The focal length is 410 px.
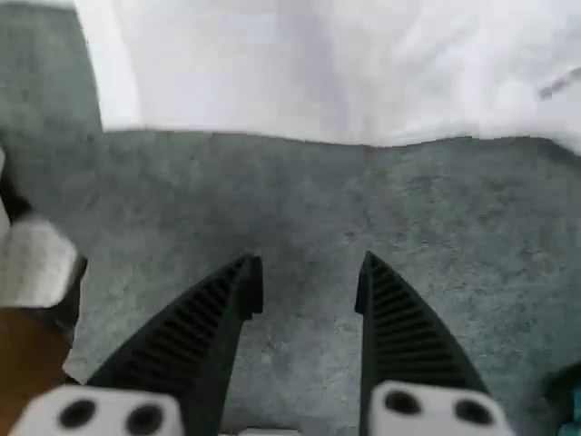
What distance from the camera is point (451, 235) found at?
196mm

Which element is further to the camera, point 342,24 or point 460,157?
point 460,157

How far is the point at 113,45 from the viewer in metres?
0.16

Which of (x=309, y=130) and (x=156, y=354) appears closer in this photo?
(x=156, y=354)

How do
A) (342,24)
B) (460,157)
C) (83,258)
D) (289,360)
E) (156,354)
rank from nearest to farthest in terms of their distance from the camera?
(156,354) < (342,24) < (460,157) < (83,258) < (289,360)

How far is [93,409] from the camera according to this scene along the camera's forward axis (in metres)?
0.07

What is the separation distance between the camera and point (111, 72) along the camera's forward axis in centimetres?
16.1

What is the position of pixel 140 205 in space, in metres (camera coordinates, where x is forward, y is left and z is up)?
(0.193, 0.068, 0.003)

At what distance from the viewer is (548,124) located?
0.534 ft

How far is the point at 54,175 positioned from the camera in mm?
184

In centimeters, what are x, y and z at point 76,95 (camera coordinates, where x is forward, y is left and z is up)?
(16.5, 8.3, 4.7)

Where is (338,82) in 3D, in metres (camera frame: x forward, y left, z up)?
(0.161, -0.020, 0.051)

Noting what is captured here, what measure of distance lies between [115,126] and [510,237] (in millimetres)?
184

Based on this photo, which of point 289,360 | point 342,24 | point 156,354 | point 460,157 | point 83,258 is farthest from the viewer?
point 289,360

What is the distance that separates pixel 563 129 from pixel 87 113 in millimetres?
191

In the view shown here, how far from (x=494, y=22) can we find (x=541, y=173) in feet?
0.23

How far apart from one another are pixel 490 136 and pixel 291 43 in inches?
3.46

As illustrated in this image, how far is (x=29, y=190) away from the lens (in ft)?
0.62

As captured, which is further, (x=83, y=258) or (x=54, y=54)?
(x=83, y=258)

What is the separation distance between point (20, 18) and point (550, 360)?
30.8 centimetres

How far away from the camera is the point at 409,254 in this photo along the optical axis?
0.20 meters

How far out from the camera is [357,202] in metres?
0.19
